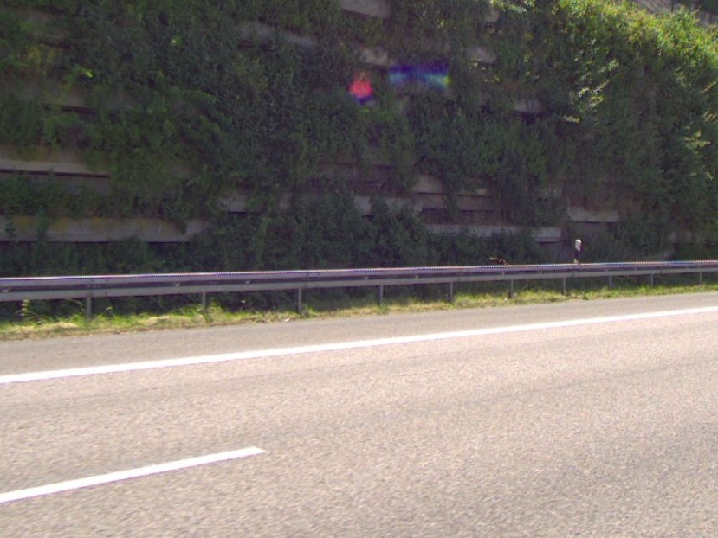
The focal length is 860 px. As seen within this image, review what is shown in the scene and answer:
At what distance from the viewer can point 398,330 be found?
1287 cm

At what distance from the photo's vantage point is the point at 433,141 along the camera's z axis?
70.7 ft

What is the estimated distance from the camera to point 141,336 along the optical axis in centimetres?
1190

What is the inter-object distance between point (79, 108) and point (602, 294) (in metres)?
12.4

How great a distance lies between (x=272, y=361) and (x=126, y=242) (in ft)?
25.0

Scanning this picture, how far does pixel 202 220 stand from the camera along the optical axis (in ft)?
57.5

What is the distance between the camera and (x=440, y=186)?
22382mm

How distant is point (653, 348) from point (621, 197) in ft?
56.9

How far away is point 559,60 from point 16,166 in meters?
16.9

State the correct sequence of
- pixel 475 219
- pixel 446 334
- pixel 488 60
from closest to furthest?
pixel 446 334
pixel 475 219
pixel 488 60

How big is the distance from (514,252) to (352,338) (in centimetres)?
1249

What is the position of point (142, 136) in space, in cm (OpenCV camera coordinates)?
(-420, -248, 1660)

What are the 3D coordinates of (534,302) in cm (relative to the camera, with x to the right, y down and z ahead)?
(372, 67, 1827)

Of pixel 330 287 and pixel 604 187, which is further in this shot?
pixel 604 187

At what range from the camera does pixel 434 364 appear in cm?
960

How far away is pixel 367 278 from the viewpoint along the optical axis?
1624 centimetres

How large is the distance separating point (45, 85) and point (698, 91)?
946 inches

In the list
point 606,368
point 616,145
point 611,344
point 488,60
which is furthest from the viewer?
point 616,145

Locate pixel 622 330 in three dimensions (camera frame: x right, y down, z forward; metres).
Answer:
(4.05, 0.91, 13.24)

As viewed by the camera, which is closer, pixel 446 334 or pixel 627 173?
pixel 446 334

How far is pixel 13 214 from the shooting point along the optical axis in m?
15.0

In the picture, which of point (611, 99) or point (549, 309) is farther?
point (611, 99)

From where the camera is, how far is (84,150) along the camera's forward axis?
52.7 ft
